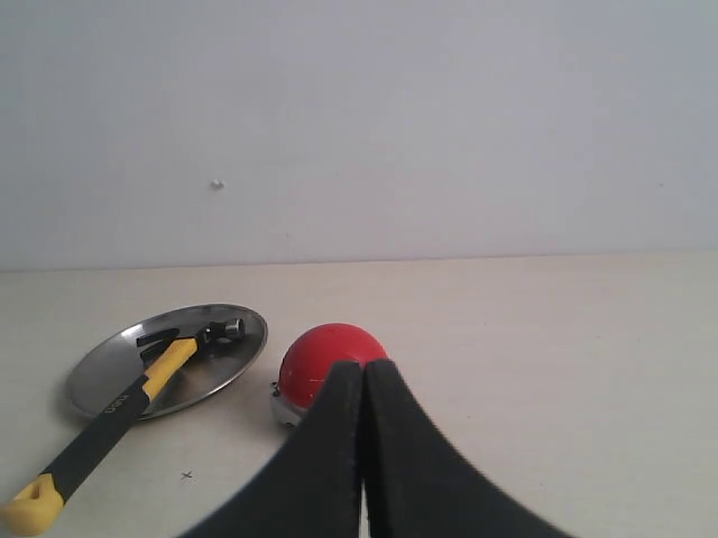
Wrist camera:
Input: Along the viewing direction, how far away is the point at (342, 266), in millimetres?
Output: 779mm.
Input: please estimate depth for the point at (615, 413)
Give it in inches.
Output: 16.6in.
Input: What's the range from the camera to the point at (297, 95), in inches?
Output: 27.7in.
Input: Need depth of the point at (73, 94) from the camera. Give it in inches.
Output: 31.6in.
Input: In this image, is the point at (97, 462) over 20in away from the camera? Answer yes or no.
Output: No.
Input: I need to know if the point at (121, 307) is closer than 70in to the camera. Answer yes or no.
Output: Yes.
